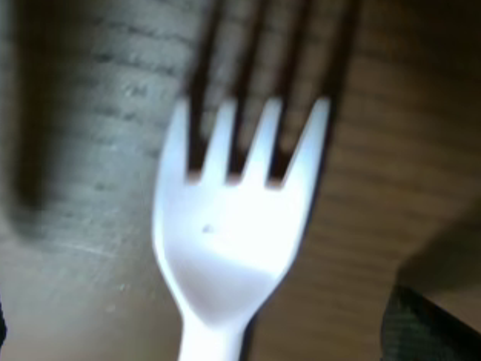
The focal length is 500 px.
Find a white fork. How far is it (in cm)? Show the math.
Pixel: (228, 225)
Edges: (153, 240), (287, 267)
Span in pixels = sqrt((287 - 153)**2 + (267 - 240)**2) = 137 px
True span ~ 2.6 cm
Distance = focal length * true span / span in pixels = 500 * 2.6 / 137 = 9.5 cm
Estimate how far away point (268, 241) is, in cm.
9.0
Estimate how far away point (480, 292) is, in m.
0.098
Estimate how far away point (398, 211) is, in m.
0.085
